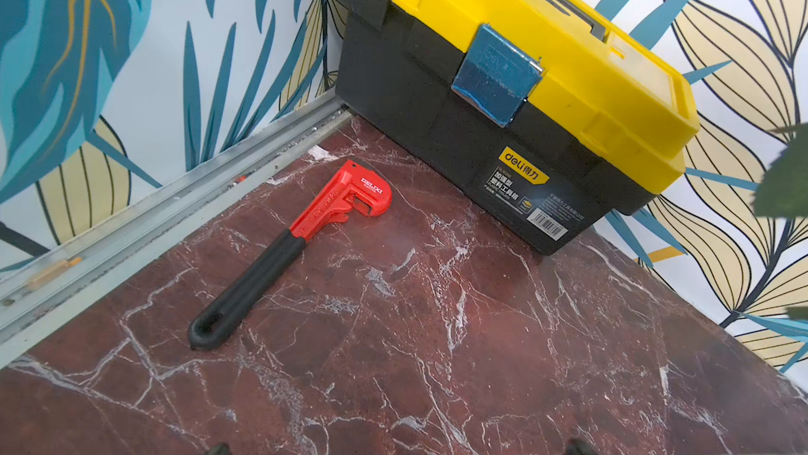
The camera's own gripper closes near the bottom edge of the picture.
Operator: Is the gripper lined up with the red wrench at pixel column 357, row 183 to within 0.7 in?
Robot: no
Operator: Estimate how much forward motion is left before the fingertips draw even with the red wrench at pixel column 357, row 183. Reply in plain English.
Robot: The red wrench at pixel column 357, row 183 is 10 in ahead.
